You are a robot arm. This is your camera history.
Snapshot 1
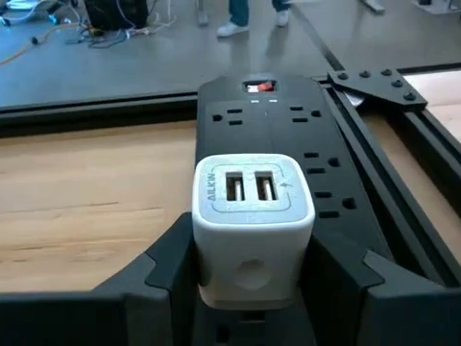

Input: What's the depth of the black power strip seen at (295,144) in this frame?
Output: 195 millimetres.
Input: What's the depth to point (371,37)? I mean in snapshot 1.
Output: 2438 millimetres.
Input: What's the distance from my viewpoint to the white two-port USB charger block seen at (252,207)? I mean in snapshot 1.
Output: 82 millimetres.
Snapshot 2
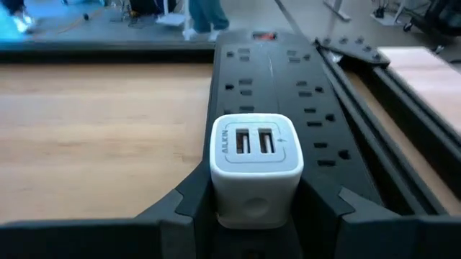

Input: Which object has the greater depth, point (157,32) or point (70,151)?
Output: Point (157,32).
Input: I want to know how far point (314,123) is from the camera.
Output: 154 millimetres.
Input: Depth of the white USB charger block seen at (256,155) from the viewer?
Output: 82 millimetres.
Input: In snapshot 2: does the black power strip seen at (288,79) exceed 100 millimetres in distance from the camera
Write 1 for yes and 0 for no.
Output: 1
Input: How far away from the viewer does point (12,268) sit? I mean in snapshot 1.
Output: 185 millimetres.
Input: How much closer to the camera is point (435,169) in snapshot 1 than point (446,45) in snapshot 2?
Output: 2073 millimetres.
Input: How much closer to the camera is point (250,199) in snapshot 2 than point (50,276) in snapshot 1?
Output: 96 millimetres.
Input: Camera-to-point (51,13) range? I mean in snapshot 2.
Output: 2680 millimetres.
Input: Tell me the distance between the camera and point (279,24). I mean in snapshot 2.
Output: 2628 millimetres.
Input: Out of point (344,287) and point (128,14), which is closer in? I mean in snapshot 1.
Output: Point (344,287).
